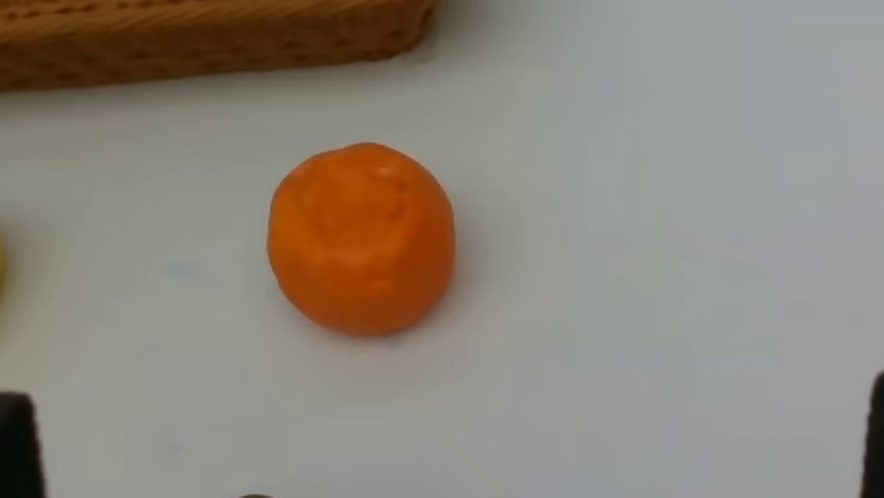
- Would turning the camera left swing it away from or toward the tan basket at (166,31)?
= toward
- If the camera pans right, will the tan basket at (166,31) drift toward the middle of the frame?
= no
